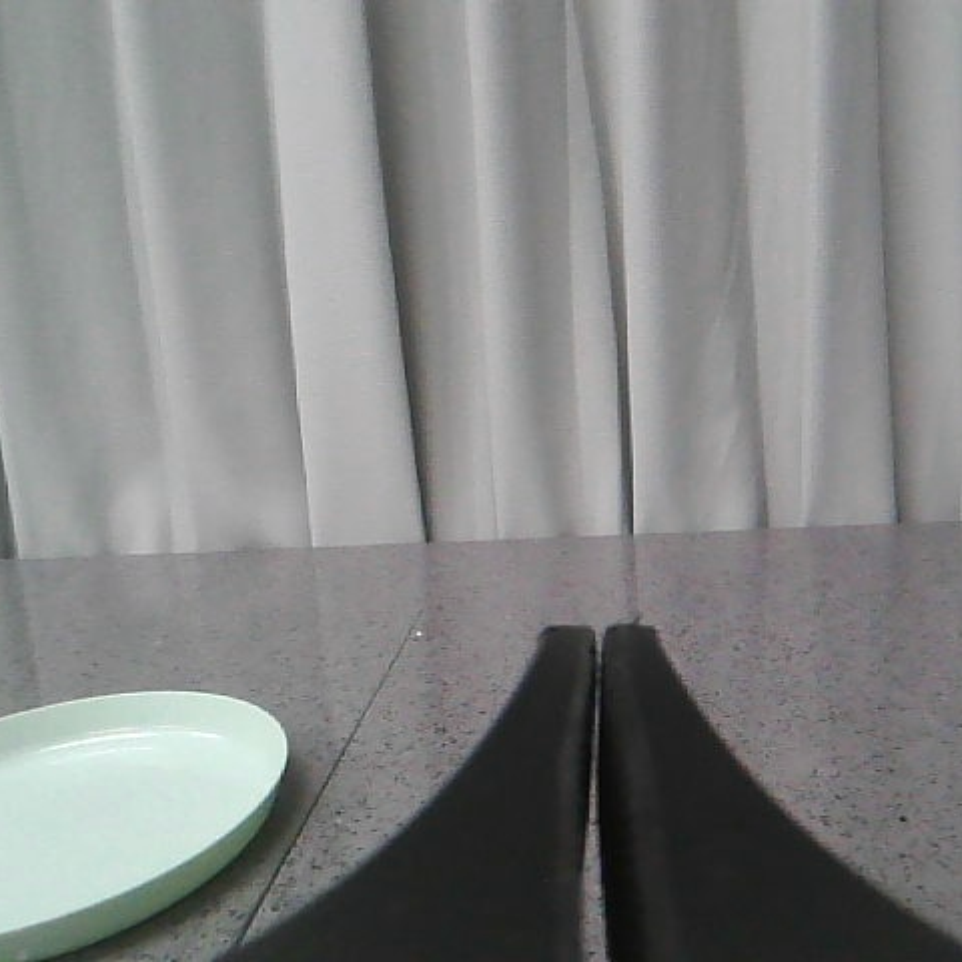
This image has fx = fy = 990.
Q: Find the plate and give the pixel. Don't guess: give not visible if it isn't shown.
A: (91, 812)
